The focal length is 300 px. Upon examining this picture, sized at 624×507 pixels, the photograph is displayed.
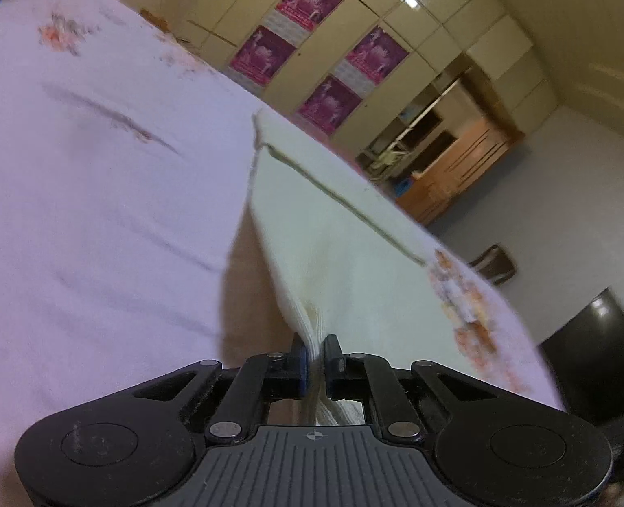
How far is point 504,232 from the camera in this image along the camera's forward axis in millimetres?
2613

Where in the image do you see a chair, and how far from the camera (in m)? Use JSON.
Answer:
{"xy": [494, 264], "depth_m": 2.519}

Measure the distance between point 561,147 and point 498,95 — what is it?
87.7 centimetres

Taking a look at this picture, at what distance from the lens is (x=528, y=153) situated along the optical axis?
8.766ft

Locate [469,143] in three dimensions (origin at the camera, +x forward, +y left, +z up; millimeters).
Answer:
(3285, -1946, 1399)

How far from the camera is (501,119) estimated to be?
288.6 centimetres

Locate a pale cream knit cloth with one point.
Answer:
(340, 248)

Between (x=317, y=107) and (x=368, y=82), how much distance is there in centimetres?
52.6

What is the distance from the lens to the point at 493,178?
3012mm

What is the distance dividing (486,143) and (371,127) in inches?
59.59

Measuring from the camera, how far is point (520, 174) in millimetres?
2686

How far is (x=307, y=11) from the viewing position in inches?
76.66

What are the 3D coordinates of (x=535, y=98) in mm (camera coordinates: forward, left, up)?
(2421, -2494, 1810)

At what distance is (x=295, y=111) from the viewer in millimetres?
2526

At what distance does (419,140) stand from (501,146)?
111.65 inches

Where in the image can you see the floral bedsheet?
(91,191)

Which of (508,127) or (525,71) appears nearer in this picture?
(525,71)

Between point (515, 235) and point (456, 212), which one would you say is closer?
point (515, 235)

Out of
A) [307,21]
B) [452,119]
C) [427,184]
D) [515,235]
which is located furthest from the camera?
[452,119]

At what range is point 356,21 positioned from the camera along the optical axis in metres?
2.029

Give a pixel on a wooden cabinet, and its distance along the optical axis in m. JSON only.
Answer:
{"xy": [458, 171], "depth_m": 3.234}
